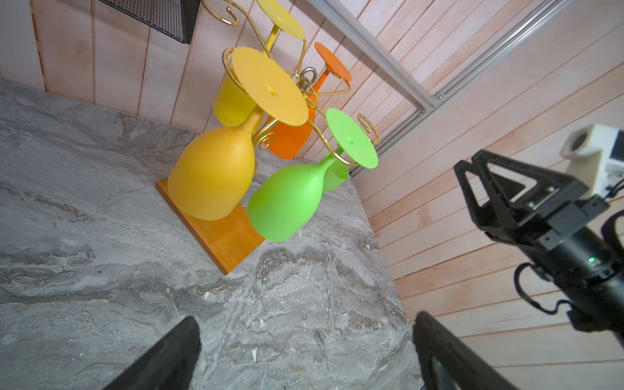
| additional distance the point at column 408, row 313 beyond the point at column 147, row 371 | 70cm |
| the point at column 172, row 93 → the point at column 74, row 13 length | 16cm |
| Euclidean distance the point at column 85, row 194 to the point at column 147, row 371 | 42cm |
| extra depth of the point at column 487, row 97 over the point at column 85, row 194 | 29cm |
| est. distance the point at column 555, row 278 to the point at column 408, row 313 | 63cm |
